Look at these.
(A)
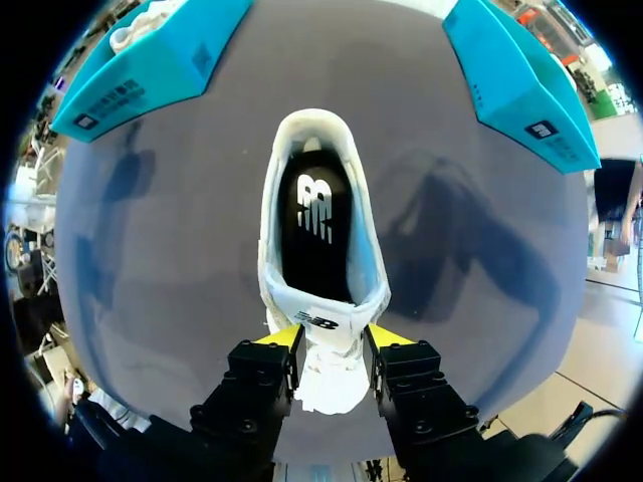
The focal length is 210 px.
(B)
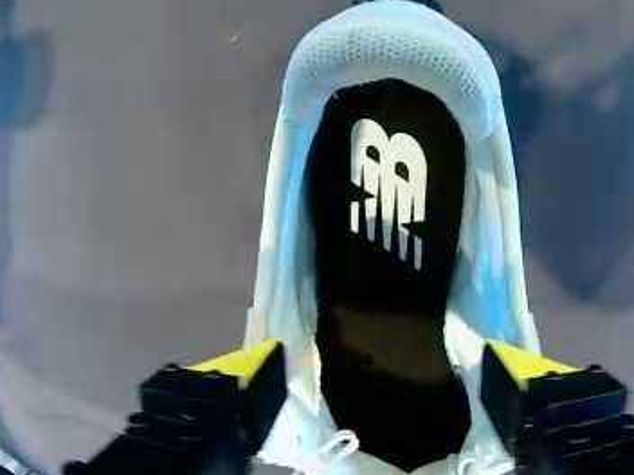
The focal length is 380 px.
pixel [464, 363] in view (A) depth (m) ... 0.259
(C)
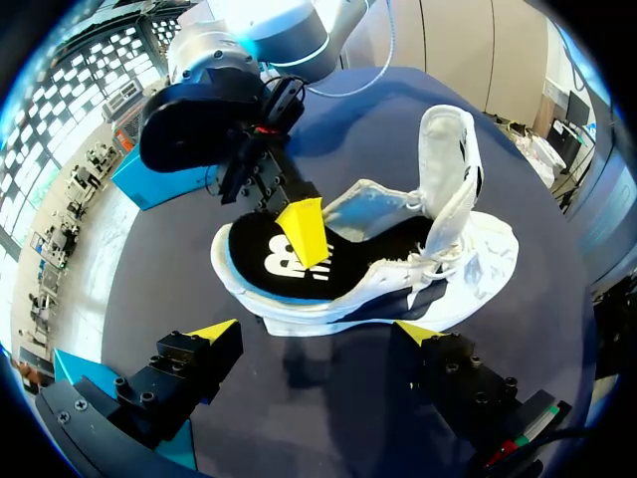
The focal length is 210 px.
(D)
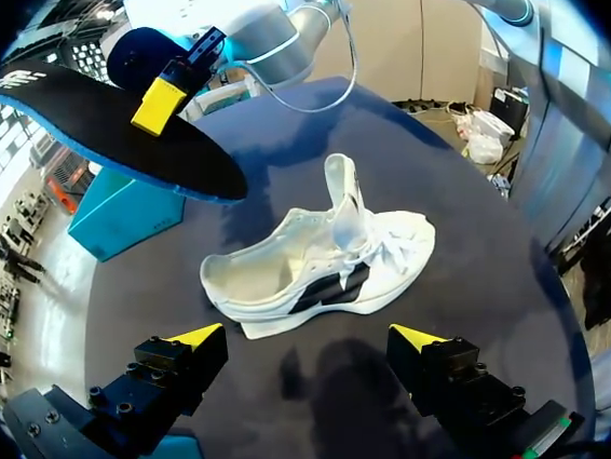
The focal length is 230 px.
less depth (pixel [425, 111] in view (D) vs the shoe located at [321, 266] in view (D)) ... shoe located at [321, 266] in view (D)
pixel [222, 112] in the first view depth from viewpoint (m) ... 0.198
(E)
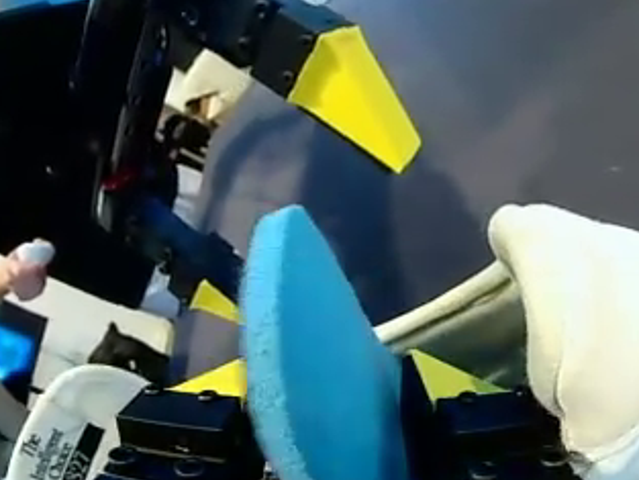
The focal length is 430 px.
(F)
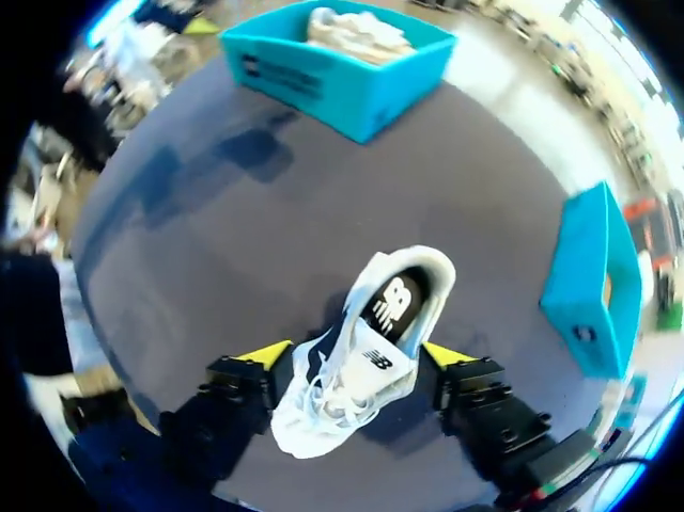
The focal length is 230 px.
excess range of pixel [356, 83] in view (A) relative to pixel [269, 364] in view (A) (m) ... 0.136
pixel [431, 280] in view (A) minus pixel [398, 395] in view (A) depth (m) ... 0.178
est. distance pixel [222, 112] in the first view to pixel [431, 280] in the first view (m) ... 0.337
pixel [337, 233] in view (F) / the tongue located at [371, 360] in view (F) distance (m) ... 0.176
